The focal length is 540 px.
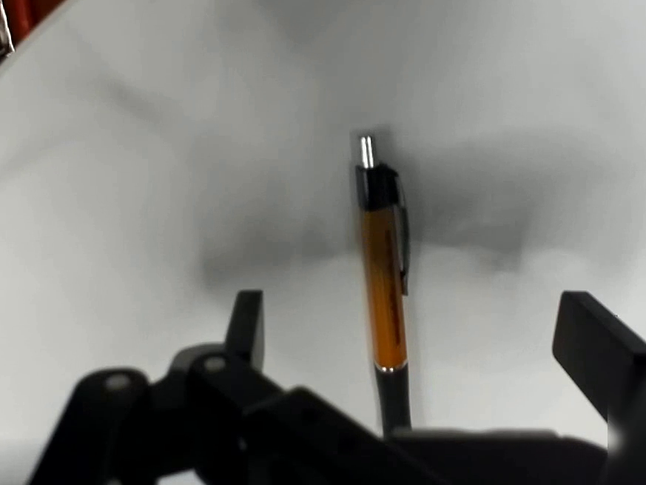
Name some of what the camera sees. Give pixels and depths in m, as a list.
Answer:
- pen (385, 285): 0.190 m
- round white tabletop (72, 292): 0.201 m

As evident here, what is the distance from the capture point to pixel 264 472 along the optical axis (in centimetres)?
9.6

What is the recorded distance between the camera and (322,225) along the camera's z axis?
193 millimetres

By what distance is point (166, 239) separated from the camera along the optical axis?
0.637ft

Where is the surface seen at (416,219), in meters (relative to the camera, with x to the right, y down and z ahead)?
(0.033, -0.008, 0.192)

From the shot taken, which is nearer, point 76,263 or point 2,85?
point 2,85

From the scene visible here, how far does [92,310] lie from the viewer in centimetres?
20.4

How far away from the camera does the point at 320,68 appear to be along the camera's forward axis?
174mm

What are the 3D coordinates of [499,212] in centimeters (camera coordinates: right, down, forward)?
(6.2, -1.0, 19.2)

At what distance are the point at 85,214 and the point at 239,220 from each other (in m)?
0.055

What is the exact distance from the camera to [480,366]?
0.215m

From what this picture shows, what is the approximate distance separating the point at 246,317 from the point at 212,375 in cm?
2.8

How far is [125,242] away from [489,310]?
13.7 centimetres

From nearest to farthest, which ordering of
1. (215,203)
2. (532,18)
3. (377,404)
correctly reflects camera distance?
1. (532,18)
2. (215,203)
3. (377,404)

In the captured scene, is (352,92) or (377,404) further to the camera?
(377,404)

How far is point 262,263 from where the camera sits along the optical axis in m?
0.198

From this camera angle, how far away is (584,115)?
180mm

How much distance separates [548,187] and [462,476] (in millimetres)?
129
